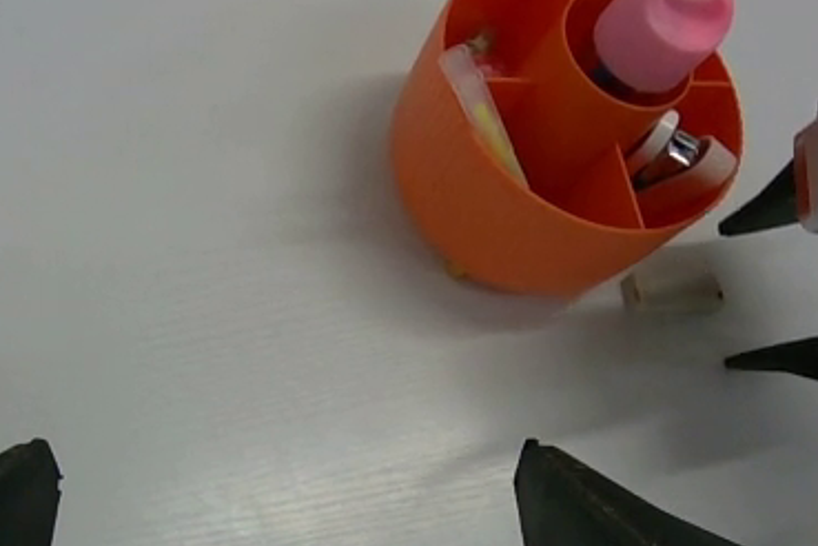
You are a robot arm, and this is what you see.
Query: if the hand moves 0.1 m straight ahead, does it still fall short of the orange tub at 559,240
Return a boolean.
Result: True
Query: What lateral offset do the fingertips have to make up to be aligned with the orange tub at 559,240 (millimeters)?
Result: right 107
